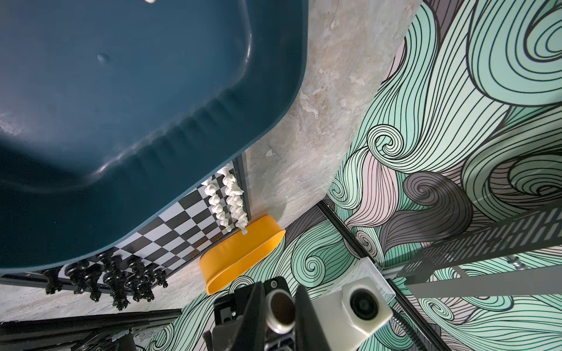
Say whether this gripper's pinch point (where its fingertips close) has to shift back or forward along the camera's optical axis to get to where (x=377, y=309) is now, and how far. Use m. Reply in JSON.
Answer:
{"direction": "forward", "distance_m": 0.068}

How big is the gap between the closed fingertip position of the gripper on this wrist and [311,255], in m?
0.85

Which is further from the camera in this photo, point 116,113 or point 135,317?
point 135,317

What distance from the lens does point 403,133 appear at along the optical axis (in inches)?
19.37

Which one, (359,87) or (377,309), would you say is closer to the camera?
(377,309)

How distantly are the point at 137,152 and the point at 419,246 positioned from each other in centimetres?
77.5

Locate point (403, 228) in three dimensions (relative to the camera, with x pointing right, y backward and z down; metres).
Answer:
(0.420, -0.654, 0.148)

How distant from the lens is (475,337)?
0.59 meters

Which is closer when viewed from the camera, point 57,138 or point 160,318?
point 57,138

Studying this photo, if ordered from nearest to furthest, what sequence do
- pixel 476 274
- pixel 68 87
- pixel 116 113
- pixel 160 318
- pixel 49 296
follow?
pixel 68 87, pixel 116 113, pixel 49 296, pixel 476 274, pixel 160 318

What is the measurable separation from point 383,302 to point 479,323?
68.1cm

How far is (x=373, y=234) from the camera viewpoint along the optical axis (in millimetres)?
798

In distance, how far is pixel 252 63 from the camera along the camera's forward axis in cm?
19.6

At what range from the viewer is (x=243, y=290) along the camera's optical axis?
0.620 ft

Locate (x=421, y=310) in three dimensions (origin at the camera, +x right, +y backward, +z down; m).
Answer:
(0.542, -0.735, 0.454)

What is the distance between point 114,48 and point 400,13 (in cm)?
38.6

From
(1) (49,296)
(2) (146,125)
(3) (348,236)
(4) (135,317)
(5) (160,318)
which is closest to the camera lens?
(2) (146,125)

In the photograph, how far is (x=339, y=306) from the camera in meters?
0.17

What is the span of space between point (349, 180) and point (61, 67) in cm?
75.1

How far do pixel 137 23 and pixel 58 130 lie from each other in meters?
0.09

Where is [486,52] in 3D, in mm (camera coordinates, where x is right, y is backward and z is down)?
(334, -313, -191)

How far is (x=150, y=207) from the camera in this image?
6.87 inches

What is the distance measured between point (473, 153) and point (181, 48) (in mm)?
531

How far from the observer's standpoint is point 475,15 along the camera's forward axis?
11.96 inches

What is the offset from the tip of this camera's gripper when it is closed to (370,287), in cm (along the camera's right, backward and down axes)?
(8.2, -7.7, 3.6)

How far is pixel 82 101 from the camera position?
140 mm

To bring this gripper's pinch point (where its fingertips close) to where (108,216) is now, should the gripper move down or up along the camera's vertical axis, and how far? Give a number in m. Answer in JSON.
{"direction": "up", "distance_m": 0.021}
